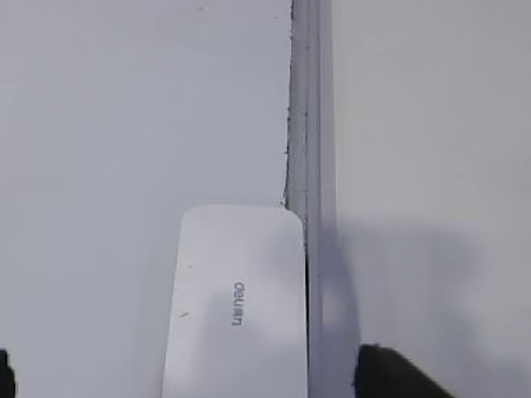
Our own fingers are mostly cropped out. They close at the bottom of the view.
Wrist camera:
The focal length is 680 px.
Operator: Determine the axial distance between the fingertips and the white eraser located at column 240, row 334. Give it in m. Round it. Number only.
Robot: 0.16
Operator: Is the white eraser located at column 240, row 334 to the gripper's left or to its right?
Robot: right
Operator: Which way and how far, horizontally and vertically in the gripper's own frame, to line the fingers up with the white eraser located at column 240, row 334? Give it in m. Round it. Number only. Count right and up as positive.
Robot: 0.03, -0.09
